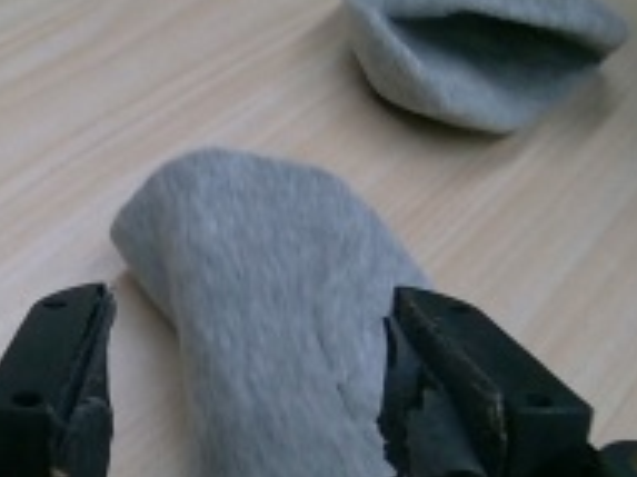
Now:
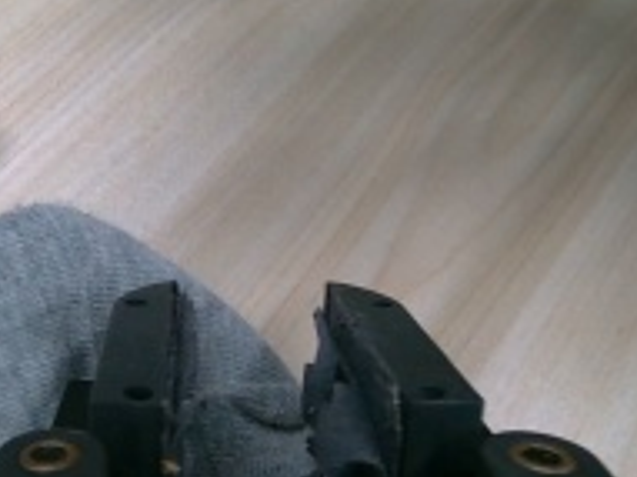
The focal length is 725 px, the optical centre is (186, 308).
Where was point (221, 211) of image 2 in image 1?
[605, 274]
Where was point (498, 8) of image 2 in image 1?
out of view
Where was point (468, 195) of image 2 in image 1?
out of view
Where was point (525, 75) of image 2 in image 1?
out of view
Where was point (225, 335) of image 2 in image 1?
moved
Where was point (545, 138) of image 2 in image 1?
out of view
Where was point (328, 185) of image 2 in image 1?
out of view
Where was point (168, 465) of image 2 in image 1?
on the gripper
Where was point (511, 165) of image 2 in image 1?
out of view
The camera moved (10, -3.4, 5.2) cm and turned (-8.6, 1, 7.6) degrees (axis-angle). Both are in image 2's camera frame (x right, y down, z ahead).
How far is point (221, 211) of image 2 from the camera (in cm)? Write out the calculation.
Match in image 1: (605, 274)
Lens distortion: small
Without the rotation = (605, 274) rotated by (8.6, -1, -7.6) degrees = (583, 109)
Parallax in x = 583 - 221 = 362 px
Pixels from centre = 583 - 186 = 397 px
Depth = (focal length * move right - pixels from centre * move ahead) / parallax = (725 * 10 - 397 * 5.2) / 362 = (7250 - 2064.4) / 362 = 5185.6 / 362 = 14.3 cm
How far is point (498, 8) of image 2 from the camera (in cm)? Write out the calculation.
Match in image 1: out of view, so can't triangulate
Depth by eye ≈ 17.6 cm
